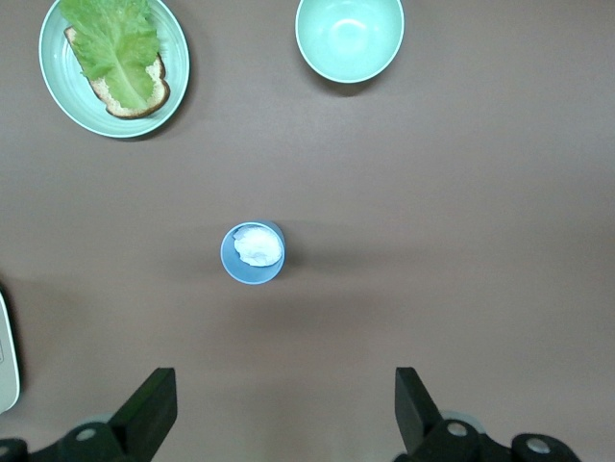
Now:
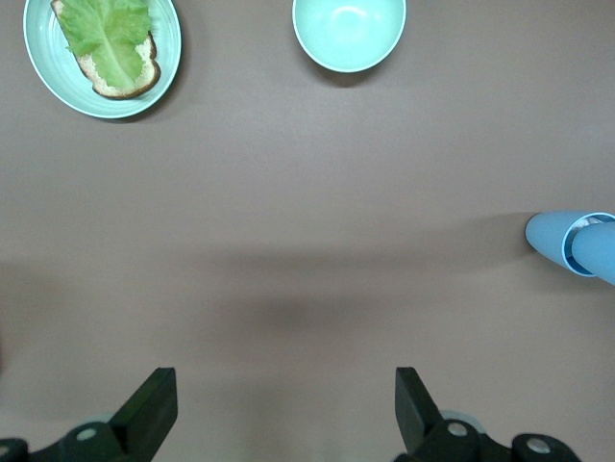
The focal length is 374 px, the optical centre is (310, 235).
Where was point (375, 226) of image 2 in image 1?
[383, 228]
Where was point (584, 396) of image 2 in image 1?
[595, 383]
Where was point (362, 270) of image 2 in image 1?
[373, 272]
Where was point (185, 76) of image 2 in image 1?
[194, 93]
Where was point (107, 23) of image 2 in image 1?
[118, 47]
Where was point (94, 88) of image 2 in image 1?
[108, 109]
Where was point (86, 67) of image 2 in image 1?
[99, 90]
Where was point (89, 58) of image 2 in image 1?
[102, 81]
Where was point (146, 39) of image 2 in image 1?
[155, 60]
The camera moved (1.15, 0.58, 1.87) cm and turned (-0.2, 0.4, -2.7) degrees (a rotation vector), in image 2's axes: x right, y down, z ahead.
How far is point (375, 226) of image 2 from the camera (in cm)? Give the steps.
Same point in image 1: (383, 228)
Lens distortion: small
Without the rotation = (383, 228) rotated by (0.2, -0.4, 2.7) degrees = (381, 230)
Parallax in x = 381 - 375 = 6 px, too small to triangulate
Depth ≈ 53.7 cm
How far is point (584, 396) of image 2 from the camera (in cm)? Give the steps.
Same point in image 1: (595, 383)
Lens distortion: small
Without the rotation = (595, 383) rotated by (0.2, -0.4, 2.7) degrees = (583, 394)
Parallax in y = 394 - 396 = -2 px, too small to triangulate
Depth ≈ 58.7 cm
